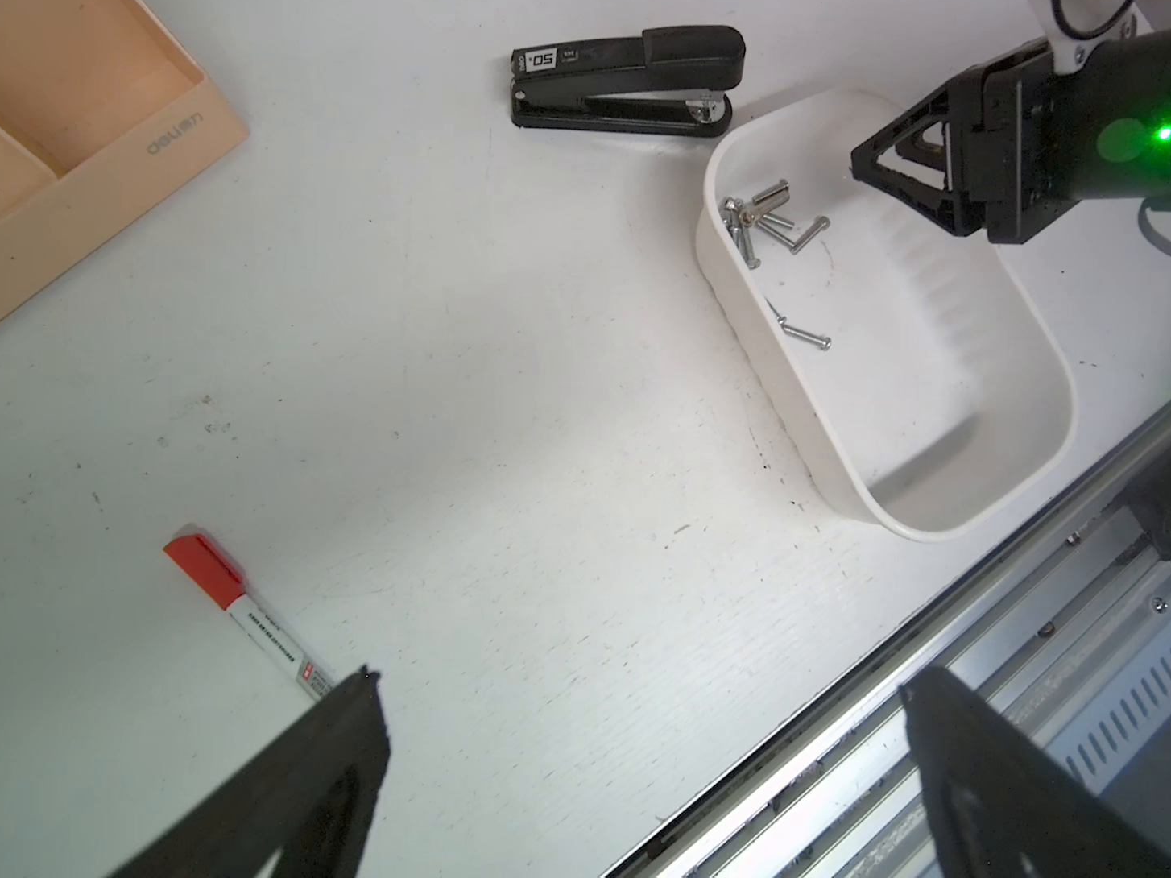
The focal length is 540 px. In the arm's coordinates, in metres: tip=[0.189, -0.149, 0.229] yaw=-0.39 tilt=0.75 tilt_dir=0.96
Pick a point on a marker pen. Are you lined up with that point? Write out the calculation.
Marker pen: at (196, 553)
Going straight down, the gripper lands at: (575, 590)
Offset right in the image: about -0.189 m
Offset up in the image: about 0.020 m
Image right, in the arm's axes = (cos(yaw), sin(yaw)) = (cos(-0.39), sin(-0.39)) = (0.925, -0.380)
Image up, in the arm's axes = (-sin(yaw), cos(yaw)) = (0.380, 0.925)
Move = offset right * image right + offset up * image up = -0.189 * (0.925, -0.380) + 0.020 * (0.380, 0.925) = (-0.167, 0.090) m
Goal = tip + move = (0.189, -0.149) + (-0.167, 0.090) = (0.022, -0.059) m
Distance to move = sqrt((-0.167)^2 + 0.090^2) = 0.190 m
Lined up (within 0.02 m)? 0.190 >= 0.02, so no
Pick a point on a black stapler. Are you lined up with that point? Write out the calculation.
Black stapler: at (653, 80)
Going straight down, the gripper lands at: (575, 590)
Offset right in the image: about 0.038 m
Offset up in the image: about 0.290 m
Image right, in the arm's axes = (cos(yaw), sin(yaw)) = (cos(-0.39), sin(-0.39)) = (0.925, -0.380)
Image up, in the arm's axes = (-sin(yaw), cos(yaw)) = (0.380, 0.925)
Move = offset right * image right + offset up * image up = 0.038 * (0.925, -0.380) + 0.290 * (0.380, 0.925) = (0.145, 0.254) m
Goal = tip + move = (0.189, -0.149) + (0.145, 0.254) = (0.334, 0.105) m
Distance to move = sqrt(0.145^2 + 0.254^2) = 0.292 m
Lined up (within 0.02 m)? 0.292 >= 0.02, so no
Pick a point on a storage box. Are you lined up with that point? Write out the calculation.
Storage box: at (927, 416)
Going straight down, the gripper lands at: (575, 590)
Offset right in the image: about 0.235 m
Offset up in the image: about 0.100 m
Image right, in the arm's axes = (cos(yaw), sin(yaw)) = (cos(-0.39), sin(-0.39)) = (0.925, -0.380)
Image up, in the arm's axes = (-sin(yaw), cos(yaw)) = (0.380, 0.925)
Move = offset right * image right + offset up * image up = 0.235 * (0.925, -0.380) + 0.100 * (0.380, 0.925) = (0.255, 0.003) m
Goal = tip + move = (0.189, -0.149) + (0.255, 0.003) = (0.444, -0.146) m
Distance to move = sqrt(0.255^2 + 0.003^2) = 0.255 m
Lined up (within 0.02 m)? 0.255 >= 0.02, so no
